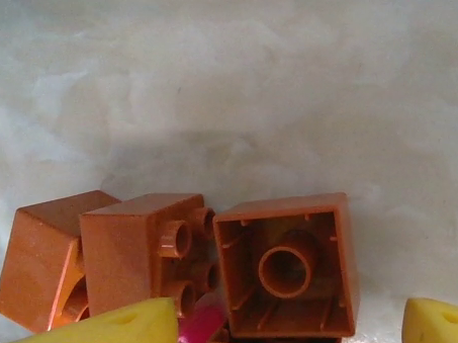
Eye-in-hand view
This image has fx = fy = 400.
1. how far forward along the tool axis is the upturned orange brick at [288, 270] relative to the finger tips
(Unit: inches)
0.6 in
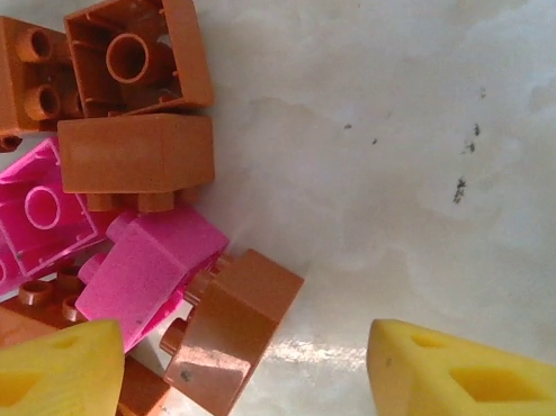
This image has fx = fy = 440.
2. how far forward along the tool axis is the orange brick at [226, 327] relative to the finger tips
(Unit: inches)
0.6 in
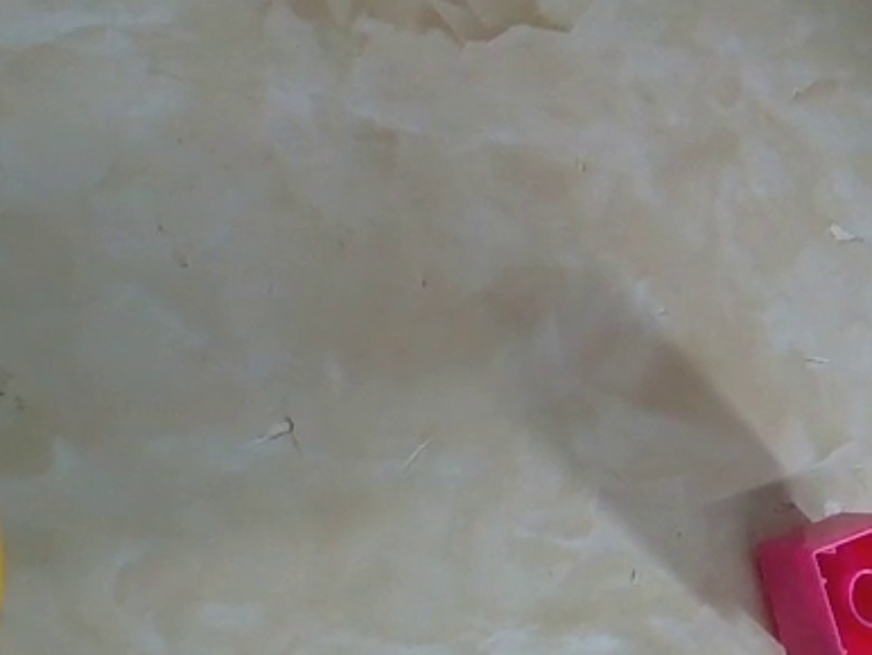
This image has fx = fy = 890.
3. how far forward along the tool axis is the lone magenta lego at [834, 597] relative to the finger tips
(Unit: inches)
3.2 in
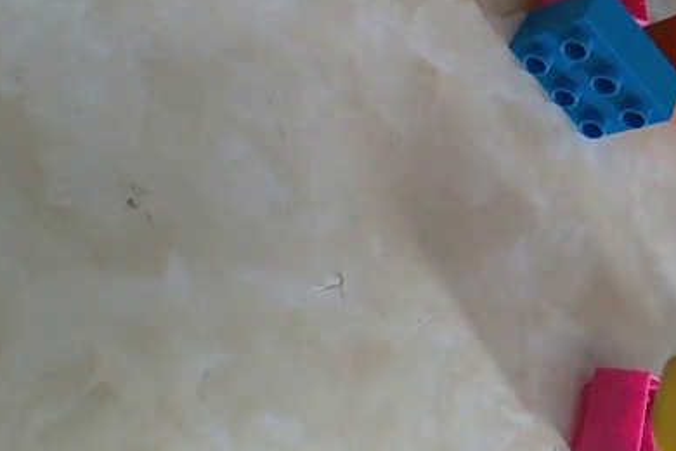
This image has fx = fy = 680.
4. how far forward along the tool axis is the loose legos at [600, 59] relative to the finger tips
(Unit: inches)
5.4 in
